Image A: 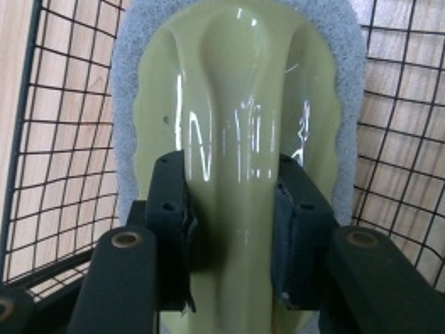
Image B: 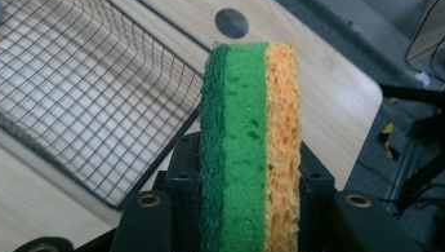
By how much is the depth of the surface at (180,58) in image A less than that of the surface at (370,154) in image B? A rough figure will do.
1106 mm
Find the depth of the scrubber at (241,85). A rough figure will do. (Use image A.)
84 mm
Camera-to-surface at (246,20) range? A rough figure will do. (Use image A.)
85 mm
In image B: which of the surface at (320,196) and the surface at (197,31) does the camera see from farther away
the surface at (197,31)
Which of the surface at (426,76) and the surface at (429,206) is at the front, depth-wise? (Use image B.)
the surface at (429,206)
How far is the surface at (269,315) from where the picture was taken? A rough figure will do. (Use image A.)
90 mm
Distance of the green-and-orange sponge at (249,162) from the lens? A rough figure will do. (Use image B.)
70 mm
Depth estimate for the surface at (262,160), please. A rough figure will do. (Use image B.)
70 mm
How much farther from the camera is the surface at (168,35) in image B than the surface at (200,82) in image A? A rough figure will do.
276 mm
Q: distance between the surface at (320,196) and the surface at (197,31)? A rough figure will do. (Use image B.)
337 mm
